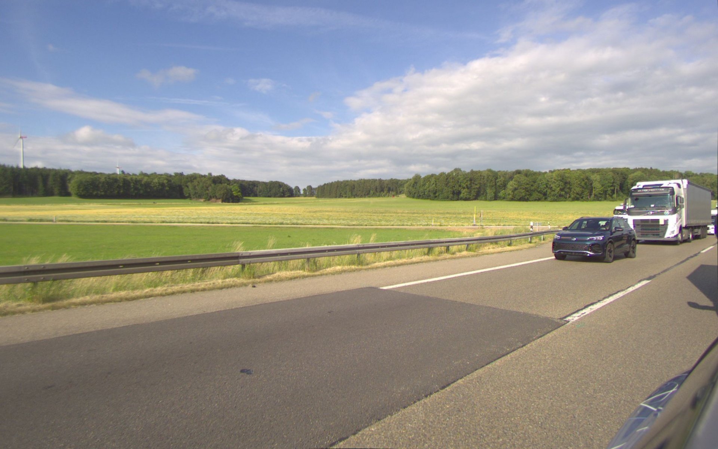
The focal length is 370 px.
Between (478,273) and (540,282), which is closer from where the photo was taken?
(540,282)

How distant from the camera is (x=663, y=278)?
935 centimetres

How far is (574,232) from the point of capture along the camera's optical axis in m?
13.7

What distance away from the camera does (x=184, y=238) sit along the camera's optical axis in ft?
145

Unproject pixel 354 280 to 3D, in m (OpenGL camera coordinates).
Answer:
(0.01, -1.46, -9.30)

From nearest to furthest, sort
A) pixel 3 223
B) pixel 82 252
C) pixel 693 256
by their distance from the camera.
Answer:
pixel 693 256, pixel 82 252, pixel 3 223

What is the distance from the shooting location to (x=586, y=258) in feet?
47.1

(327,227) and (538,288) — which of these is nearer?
(538,288)

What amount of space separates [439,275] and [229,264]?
5586 millimetres

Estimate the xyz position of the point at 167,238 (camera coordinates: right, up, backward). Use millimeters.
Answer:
(-22105, -2112, -44009)

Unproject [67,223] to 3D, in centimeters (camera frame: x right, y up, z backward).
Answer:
(-5703, -66, -7381)

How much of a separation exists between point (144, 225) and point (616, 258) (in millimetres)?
75399

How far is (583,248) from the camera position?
13216 mm

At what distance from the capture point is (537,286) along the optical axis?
27.2ft

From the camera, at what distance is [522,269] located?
11.4 metres

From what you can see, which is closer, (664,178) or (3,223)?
(664,178)

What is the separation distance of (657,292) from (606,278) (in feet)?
6.27

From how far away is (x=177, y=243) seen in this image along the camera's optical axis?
124 ft

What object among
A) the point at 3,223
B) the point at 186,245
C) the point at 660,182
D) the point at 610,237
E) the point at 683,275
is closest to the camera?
the point at 683,275

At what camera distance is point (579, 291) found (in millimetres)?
7722

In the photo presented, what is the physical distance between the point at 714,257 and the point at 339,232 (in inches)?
1779

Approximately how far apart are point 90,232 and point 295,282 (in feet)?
200

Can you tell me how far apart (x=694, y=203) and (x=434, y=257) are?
21.5 meters
